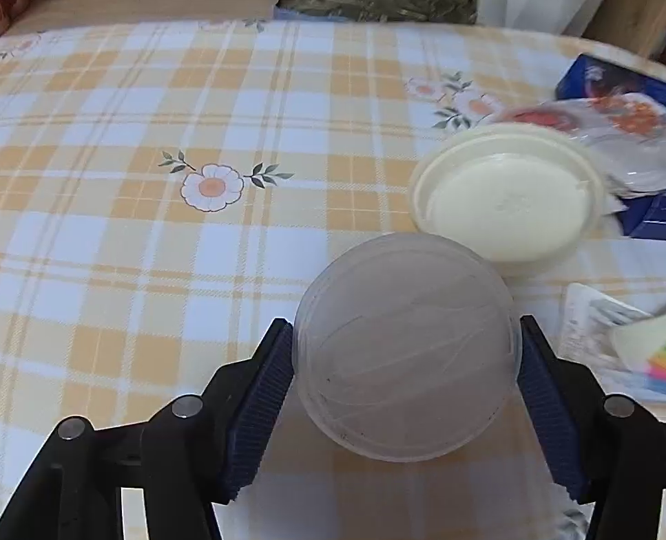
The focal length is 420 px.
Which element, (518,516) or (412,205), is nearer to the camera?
(518,516)

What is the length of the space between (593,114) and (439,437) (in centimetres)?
21.8

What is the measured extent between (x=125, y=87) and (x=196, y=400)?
0.234 meters

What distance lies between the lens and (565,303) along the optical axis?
0.577 feet

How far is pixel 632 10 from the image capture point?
0.297 m

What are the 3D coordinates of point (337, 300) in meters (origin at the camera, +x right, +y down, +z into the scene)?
(0.001, 0.010, 0.133)

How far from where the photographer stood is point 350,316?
0.130 meters

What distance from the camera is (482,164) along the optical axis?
0.180m

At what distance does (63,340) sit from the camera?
149 millimetres

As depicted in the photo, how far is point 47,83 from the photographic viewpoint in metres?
0.233

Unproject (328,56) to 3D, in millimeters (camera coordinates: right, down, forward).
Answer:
(-7, -146, 266)

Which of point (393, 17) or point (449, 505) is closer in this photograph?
point (449, 505)

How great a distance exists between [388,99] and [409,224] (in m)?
0.098

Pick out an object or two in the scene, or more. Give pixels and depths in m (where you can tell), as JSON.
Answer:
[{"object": "creamy white lid", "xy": [507, 196]}, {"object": "tabletop", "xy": [94, 184], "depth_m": 0.191}, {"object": "frosted translucent cup", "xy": [408, 348]}, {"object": "desk", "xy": [128, 140], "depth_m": 0.209}]

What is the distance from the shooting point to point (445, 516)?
128mm

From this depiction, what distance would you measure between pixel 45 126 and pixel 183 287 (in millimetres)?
157

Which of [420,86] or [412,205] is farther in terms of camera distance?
[420,86]

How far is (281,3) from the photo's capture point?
0.352m
